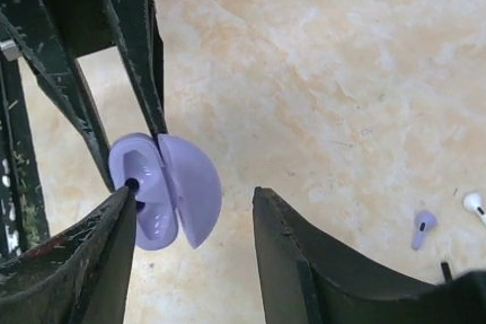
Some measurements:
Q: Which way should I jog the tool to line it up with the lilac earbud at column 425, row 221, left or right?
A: That's right.
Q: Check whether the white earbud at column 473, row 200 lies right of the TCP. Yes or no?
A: Yes
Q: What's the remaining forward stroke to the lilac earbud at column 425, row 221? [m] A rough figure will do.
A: Roughly 0.10 m.
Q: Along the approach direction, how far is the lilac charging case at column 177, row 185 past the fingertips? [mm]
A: About 14 mm.
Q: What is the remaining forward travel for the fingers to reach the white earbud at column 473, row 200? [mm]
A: 115 mm forward.
